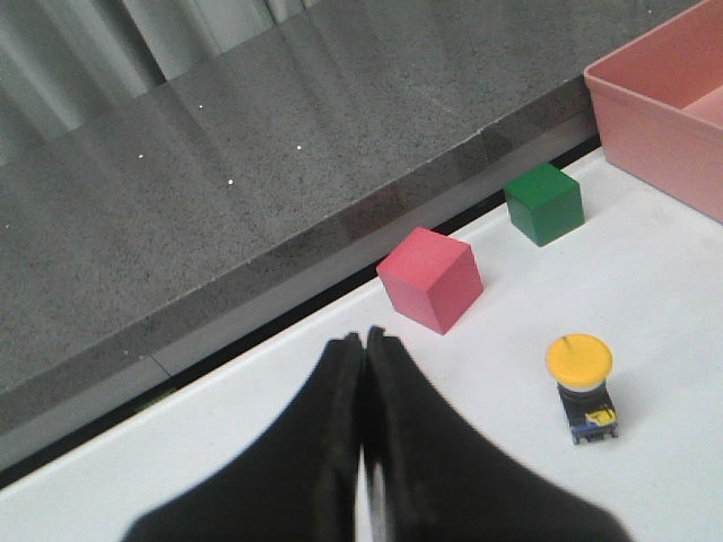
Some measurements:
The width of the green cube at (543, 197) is seven centimetres.
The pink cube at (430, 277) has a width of eight centimetres.
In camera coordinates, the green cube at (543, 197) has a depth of forty-nine centimetres.
